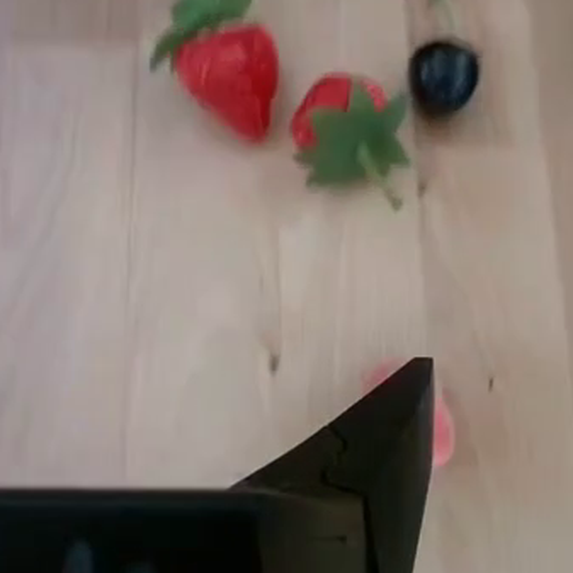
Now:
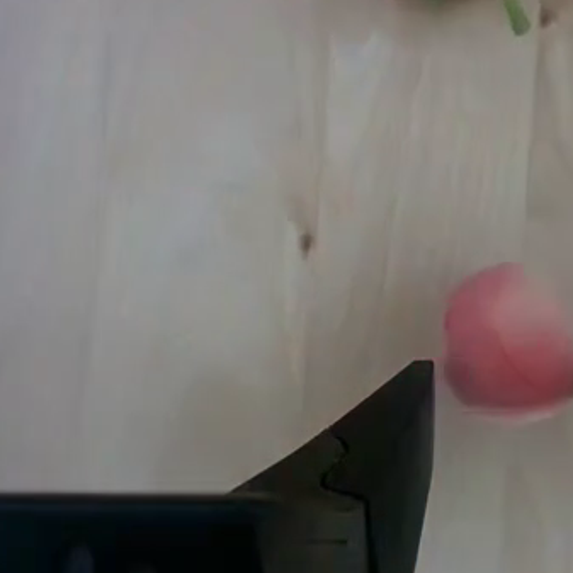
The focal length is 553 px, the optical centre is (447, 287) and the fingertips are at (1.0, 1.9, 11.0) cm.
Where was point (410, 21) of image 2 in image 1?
[328, 208]
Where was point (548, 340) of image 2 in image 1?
[449, 407]
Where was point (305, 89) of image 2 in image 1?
[263, 259]
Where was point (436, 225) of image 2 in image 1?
[365, 339]
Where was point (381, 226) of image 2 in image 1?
[326, 344]
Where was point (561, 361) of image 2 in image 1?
[456, 421]
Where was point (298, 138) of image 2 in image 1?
[261, 292]
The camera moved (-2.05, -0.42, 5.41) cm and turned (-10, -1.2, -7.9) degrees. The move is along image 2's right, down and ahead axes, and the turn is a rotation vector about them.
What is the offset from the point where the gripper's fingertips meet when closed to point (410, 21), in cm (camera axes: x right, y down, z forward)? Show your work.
Match in image 1: (328, 208)
Lens distortion: small
Corrected for the turn = (328, 208) rotated by (10, 1.2, 7.9) degrees = (354, 91)
Disparity in y = 91 - 21 = 70 px
Pixels from centre = 91 - 287 = -196 px
Depth = (focal length · move down - pixels from centre · move ahead) / disparity = (553 · (-0.42) - (-196) · 5.41) / 70 = (-232.26 - (-1060.36)) / 70 = 828.1 / 70 = 11.8 cm
Right of the camera = (x - centre x) · depth / focal length = (410 - 447) · 11.8 / 553 = -0.8 cm
Down from the camera = (y - centre y) · depth / focal length = (21 - 287) · 11.8 / 553 = -5.7 cm
Offset = (right, down, depth) - fingertips = (-0.8, -5.7, 11.8) - (1.0, 1.9, 11.0) = (-1.8, -7.6, 0.8) cm
Between the fingers? no
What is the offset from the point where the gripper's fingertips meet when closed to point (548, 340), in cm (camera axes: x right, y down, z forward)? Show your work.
Match in image 1: (449, 407)
Lens distortion: small
Corrected for the turn = (449, 407) rotated by (10, 1.2, 7.9) degrees = (451, 309)
Disparity in x = 451 - 548 = -97 px
Pixels from centre = 451 - 447 = 4 px
Depth = (focal length · move right - pixels from centre · move ahead) / disparity = (553 · (-2.05) - 4 · 5.41) / (-97) = (-1133.65 - 21.64) / (-97) = -1155.29 / (-97) = 11.9 cm
Right of the camera = (x - centre x) · depth / focal length = (548 - 447) · 11.9 / 553 = 2.2 cm
Down from the camera = (y - centre y) · depth / focal length = (340 - 287) · 11.9 / 553 = 1.1 cm
Offset = (right, down, depth) - fingertips = (2.2, 1.1, 11.9) - (1.0, 1.9, 11.0) = (1.2, -0.8, 0.9) cm
Between the fingers? maybe
